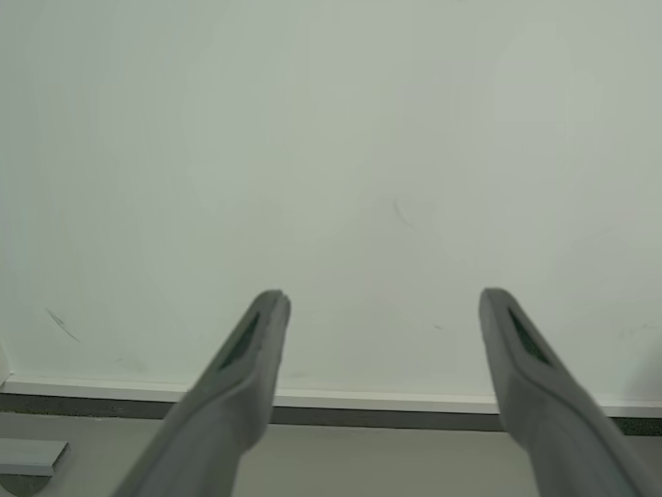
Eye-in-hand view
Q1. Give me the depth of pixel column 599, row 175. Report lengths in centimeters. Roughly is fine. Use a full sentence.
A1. Seen from the camera, pixel column 599, row 175 lies at a depth of 56 centimeters.

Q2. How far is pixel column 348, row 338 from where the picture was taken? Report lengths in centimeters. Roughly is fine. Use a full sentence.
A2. The distance between the lens and pixel column 348, row 338 is 69 centimeters.

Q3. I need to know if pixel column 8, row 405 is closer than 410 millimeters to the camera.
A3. Nope

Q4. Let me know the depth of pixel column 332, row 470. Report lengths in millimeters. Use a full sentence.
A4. Along the camera's viewing axis, pixel column 332, row 470 is 685 millimeters out.

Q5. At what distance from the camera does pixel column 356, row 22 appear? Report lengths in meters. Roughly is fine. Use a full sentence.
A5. The distance between the lens and pixel column 356, row 22 is 0.51 meters.

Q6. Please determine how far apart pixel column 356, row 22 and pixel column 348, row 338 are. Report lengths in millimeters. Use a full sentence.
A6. Pixel column 356, row 22 and pixel column 348, row 338 are 415 millimeters apart.

